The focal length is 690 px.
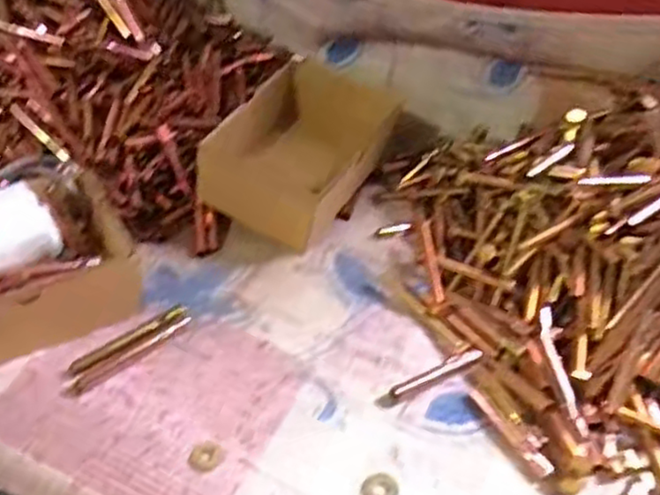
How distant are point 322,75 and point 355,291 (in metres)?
0.288

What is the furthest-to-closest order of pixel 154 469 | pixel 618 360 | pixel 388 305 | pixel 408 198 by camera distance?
1. pixel 408 198
2. pixel 388 305
3. pixel 618 360
4. pixel 154 469

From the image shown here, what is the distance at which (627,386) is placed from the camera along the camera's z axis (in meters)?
0.540

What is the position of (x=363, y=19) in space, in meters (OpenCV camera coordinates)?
(0.040, -0.267, 0.809)

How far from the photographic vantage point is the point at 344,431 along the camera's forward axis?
0.526m

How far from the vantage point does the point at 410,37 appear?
79.2 centimetres

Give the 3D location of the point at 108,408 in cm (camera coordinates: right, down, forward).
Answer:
(-16.7, 12.1, 51.3)

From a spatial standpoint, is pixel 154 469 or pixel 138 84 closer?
pixel 154 469

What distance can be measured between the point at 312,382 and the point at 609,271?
10.56 inches

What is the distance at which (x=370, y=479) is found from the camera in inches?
19.52

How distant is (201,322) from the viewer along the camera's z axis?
0.594 meters

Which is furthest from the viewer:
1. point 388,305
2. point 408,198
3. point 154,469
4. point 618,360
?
point 408,198

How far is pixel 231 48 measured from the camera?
0.849 m

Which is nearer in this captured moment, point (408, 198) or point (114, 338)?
point (114, 338)

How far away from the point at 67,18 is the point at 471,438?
2.103 ft

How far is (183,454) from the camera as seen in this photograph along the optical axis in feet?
1.628

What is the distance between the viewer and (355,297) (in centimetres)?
63.0

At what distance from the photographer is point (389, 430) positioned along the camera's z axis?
532mm

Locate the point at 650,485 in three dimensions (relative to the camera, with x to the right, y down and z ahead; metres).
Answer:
(0.227, 0.169, 0.500)

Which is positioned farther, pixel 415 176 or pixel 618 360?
pixel 415 176

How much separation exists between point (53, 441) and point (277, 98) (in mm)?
421

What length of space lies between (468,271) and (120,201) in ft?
1.120

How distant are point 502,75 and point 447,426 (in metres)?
0.443
